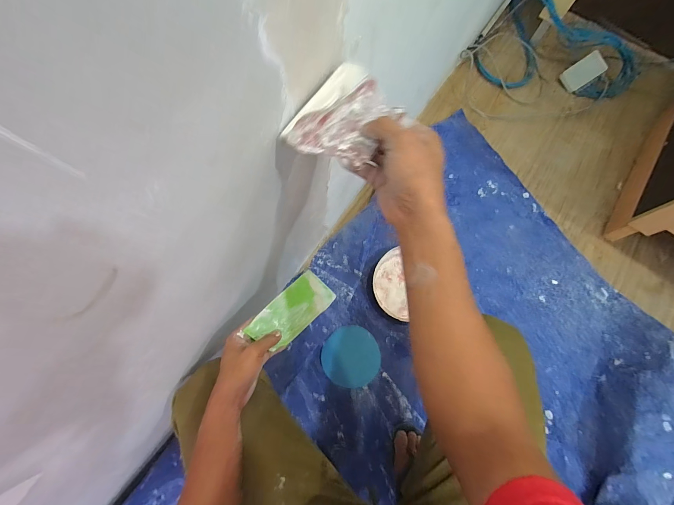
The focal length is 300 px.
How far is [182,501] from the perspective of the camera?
1.195ft

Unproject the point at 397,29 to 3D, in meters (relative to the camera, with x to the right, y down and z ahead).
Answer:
(0.093, -0.340, 0.464)

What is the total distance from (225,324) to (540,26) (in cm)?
144.8

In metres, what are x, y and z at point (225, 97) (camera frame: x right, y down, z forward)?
(-0.091, -0.127, 0.249)

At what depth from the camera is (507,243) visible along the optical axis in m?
0.917

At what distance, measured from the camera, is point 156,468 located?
57.9cm

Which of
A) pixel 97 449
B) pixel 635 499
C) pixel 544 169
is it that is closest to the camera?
pixel 97 449

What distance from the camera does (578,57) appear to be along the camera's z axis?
1105mm

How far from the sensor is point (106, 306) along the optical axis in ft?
0.861

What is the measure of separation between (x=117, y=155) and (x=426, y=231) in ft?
0.822

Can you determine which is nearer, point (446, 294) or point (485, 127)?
point (446, 294)

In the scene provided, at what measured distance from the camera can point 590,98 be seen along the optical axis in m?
1.072

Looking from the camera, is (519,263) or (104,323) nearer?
(104,323)

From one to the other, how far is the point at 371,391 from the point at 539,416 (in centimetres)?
37.3

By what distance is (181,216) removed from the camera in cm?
28.2

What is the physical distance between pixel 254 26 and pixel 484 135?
40.18 inches

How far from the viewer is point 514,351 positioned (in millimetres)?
529

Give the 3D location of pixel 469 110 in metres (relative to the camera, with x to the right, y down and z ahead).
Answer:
(0.467, -0.498, 1.063)

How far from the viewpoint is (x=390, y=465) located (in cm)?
70.8

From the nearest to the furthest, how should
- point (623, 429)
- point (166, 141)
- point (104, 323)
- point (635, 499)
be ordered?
1. point (166, 141)
2. point (104, 323)
3. point (635, 499)
4. point (623, 429)

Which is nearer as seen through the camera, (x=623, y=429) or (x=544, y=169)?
(x=623, y=429)

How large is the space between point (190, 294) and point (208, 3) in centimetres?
30.3

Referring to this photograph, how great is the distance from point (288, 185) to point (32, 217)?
31.4 centimetres
